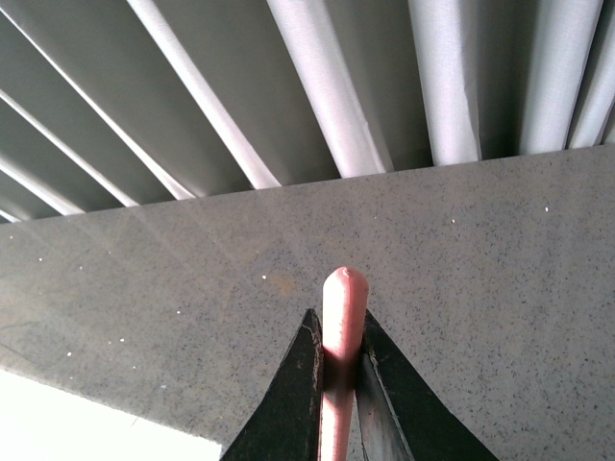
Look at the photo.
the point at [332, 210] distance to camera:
0.495 meters.
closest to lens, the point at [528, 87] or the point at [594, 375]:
The point at [594, 375].
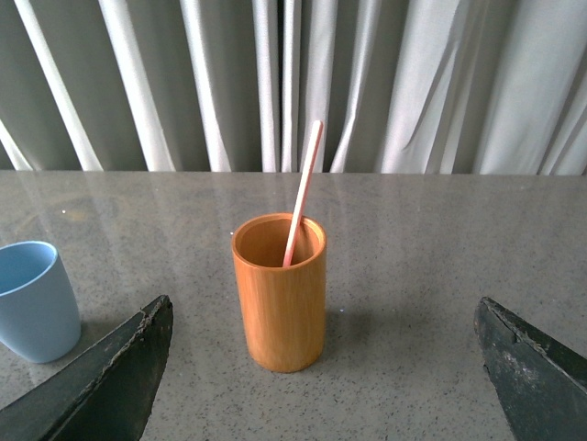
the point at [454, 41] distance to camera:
0.534 meters.
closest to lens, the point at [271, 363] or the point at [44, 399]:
The point at [44, 399].
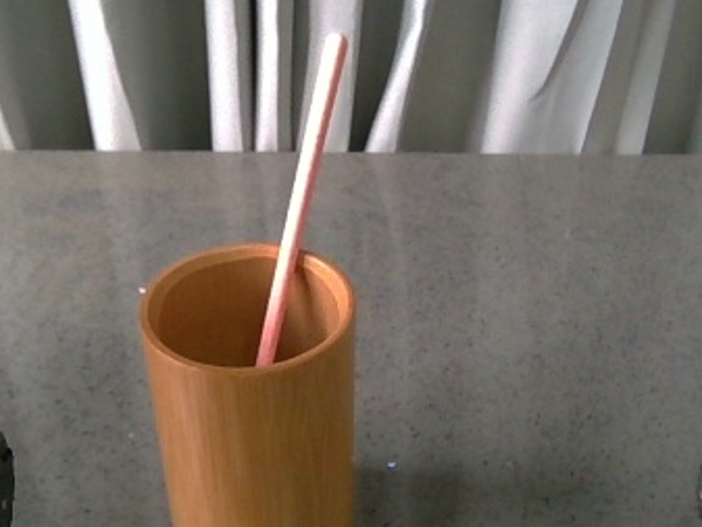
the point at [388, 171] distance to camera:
0.674 meters.
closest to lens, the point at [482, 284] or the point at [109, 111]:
The point at [482, 284].
